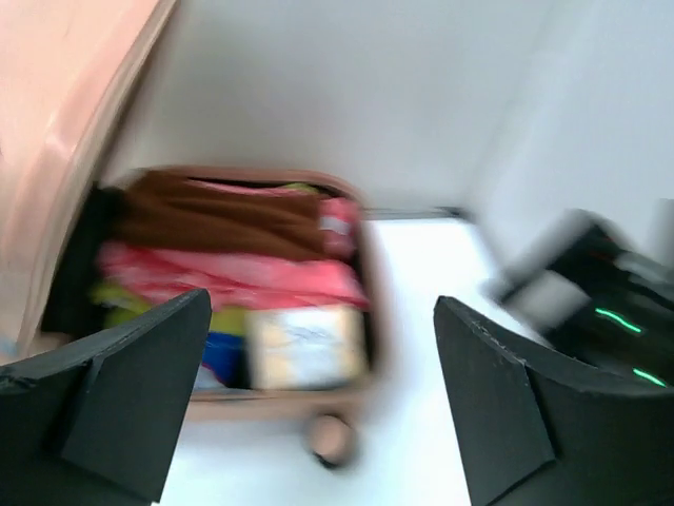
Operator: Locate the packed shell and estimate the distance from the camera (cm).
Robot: x=374, y=306, 60.2 cm
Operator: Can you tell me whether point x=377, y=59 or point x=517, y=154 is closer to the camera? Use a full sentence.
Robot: Of point x=377, y=59 and point x=517, y=154, the camera is closer to point x=377, y=59.
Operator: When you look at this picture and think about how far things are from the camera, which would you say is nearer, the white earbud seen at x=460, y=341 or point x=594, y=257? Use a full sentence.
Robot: I don't see a white earbud.
